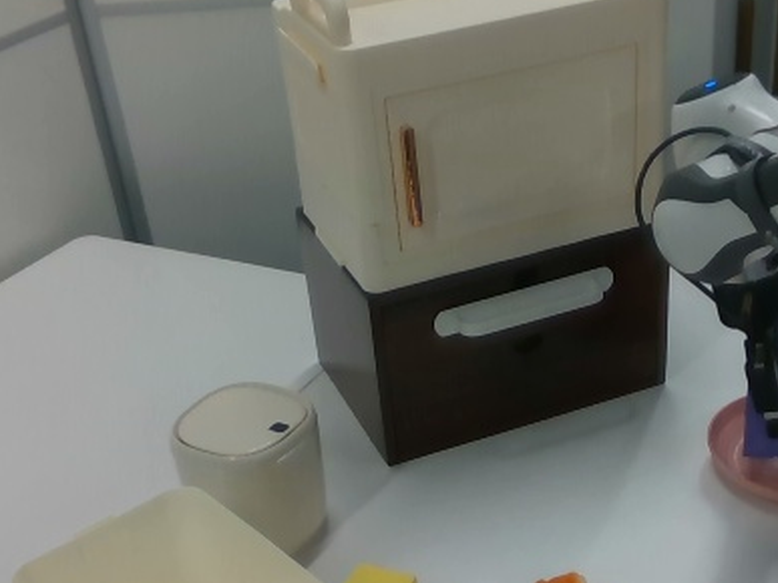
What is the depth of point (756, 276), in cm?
112.4
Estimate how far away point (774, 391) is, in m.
1.154
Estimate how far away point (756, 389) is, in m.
1.158
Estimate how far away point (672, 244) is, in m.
1.007
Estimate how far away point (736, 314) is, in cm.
115.9
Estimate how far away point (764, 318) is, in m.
1.150
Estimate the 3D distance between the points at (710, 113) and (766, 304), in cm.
19.4
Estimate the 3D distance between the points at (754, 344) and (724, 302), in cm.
5.0
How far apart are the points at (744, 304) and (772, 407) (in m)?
0.104
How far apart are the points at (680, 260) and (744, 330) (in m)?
0.184
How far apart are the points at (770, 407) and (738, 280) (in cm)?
13.1
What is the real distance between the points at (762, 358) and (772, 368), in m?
0.017
